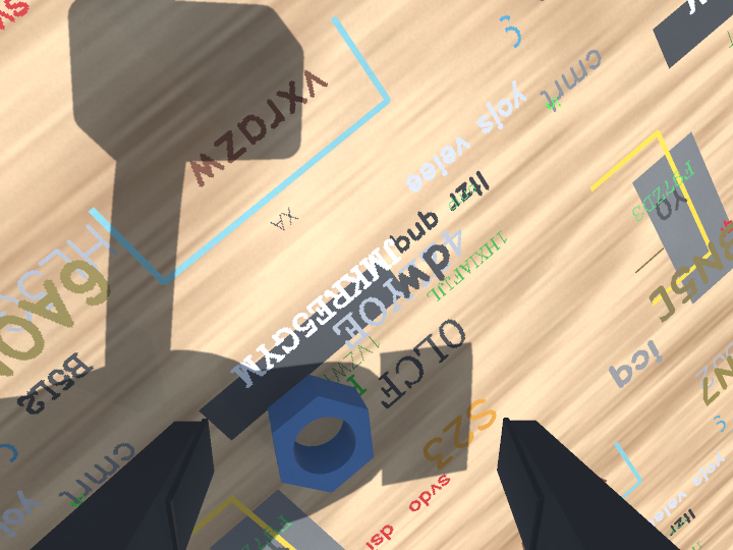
**In gripper-forward terms, how far away is the nut from the tips (meters)?**
0.012

**Where's the surface at (264, 295) relative to the claw, left or right?**
left

**Which way should you move, and how far in each direction, so you point directly at the nut (meters)?**
left by 0.007 / down by 0.013

**In this wrist-cam shot, is the surface at (198, 121) on the left or the right side of the fingers?**
left

**Is the surface at (214, 513) on the left or right of the gripper as seen in the photo?**
left

**How far to go forward till I'm level with the surface at (264, 295) (meters)?**
0.019

**Along the viewing direction, how far away is the surface at (198, 121) (meters)?**
0.122

